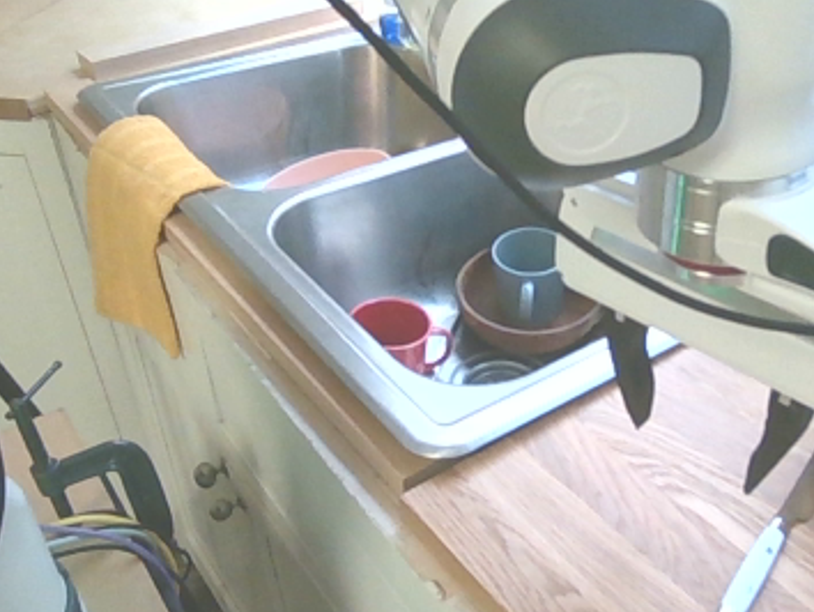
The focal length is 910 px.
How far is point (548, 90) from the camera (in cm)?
33.5
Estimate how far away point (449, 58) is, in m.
0.35
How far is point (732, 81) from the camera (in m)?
0.36
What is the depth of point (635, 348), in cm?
54.0
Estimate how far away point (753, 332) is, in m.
0.46
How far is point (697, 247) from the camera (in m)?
0.42
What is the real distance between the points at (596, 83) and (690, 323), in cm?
18.7
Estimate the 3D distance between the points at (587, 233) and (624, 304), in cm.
4.6
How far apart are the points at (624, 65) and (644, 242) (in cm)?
16.3
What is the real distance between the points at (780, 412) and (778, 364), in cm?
3.9
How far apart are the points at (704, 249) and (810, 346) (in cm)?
7.2
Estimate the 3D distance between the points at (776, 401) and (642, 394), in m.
0.10
